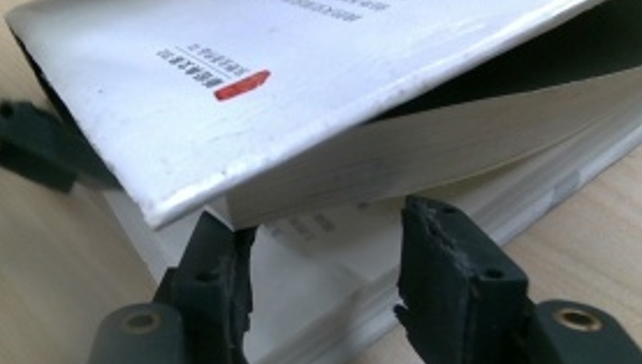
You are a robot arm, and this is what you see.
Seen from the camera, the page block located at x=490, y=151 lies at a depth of 4.4 in.
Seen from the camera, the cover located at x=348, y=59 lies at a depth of 3.1 in.
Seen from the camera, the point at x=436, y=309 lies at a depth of 3.2 in.
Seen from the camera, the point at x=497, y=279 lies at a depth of 2.7 in.
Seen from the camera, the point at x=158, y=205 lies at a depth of 2.2 in.
